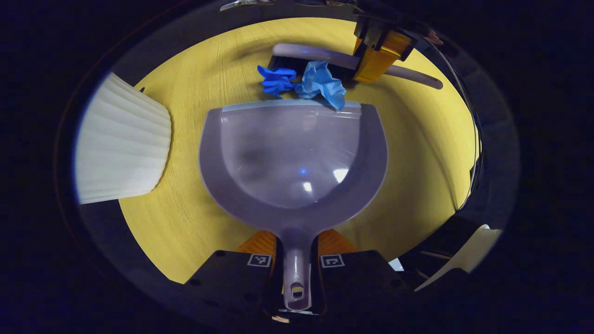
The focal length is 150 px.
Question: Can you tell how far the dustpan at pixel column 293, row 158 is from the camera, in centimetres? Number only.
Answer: 15.8

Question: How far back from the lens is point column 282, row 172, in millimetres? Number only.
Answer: 156

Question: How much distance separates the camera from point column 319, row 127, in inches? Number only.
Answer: 6.2

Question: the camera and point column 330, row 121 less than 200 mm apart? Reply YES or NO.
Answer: YES

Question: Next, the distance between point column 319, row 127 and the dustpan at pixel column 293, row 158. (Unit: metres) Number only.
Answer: 0.049

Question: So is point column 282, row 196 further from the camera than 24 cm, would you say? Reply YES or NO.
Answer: NO

